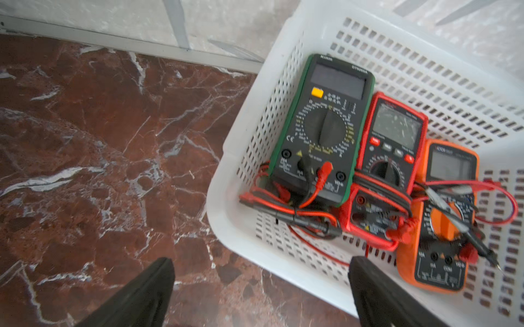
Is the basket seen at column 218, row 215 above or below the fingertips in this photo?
above
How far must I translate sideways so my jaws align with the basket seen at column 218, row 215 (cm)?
3.3 cm left
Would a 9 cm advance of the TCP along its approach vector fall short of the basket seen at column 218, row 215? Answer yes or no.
no
